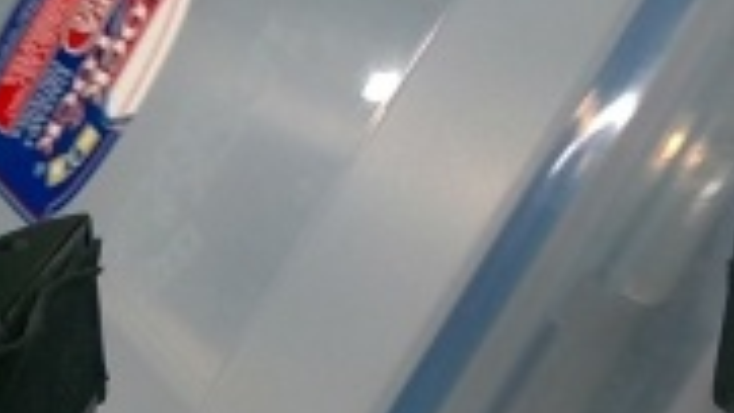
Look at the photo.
The estimated depth of the spot at pixel [42, 406] from the camera is 7.7 cm.
From the lens, the spot at pixel [618, 406] is about 14.6 cm away.
Comparing the spot at pixel [46, 390] and the spot at pixel [634, 374], the more distant object is the spot at pixel [634, 374].
